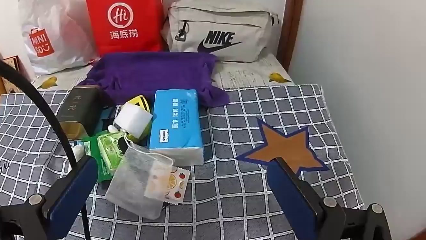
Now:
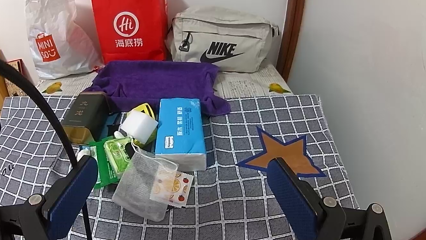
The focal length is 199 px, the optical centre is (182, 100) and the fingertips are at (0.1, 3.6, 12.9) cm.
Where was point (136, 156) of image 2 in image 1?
[130, 151]
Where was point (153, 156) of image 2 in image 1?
[148, 151]
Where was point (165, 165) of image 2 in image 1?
[160, 160]
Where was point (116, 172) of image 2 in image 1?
[109, 168]
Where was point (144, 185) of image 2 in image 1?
[138, 182]
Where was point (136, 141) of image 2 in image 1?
[129, 135]
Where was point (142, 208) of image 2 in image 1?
[137, 205]
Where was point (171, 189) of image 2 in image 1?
[167, 185]
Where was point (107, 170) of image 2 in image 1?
[101, 166]
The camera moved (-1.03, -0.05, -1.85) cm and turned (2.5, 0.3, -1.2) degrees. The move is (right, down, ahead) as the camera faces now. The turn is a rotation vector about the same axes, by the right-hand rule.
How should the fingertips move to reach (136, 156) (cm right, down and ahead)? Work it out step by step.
Same point in image 1: (130, 151)
Lens distortion: small
Corrected for the turn = (130, 151) rotated by (-2.5, -0.3, 1.2) degrees = (127, 159)
Parallax in x = 127 − 136 = -9 px, too small to triangulate
Depth by eye ≈ 31.4 cm
Right of the camera ≈ -7.6 cm
Down from the camera ≈ 9.2 cm
Offset = (right, down, depth) − fingertips = (-7.6, 9.2, 31.4) − (0.1, 3.6, 12.9) = (-7.7, 5.6, 18.5) cm
Between the fingers? no
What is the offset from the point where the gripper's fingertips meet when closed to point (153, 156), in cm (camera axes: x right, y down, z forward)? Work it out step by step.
Same point in image 1: (148, 151)
Lens distortion: small
Corrected for the turn = (148, 151) rotated by (-2.5, -0.3, 1.2) degrees = (145, 160)
Parallax in x = 145 − 153 = -8 px, too small to triangulate
Depth by eye ≈ 32.5 cm
Right of the camera ≈ -4.9 cm
Down from the camera ≈ 9.5 cm
Offset = (right, down, depth) − fingertips = (-4.9, 9.5, 32.5) − (0.1, 3.6, 12.9) = (-5.0, 5.9, 19.6) cm
Between the fingers? no
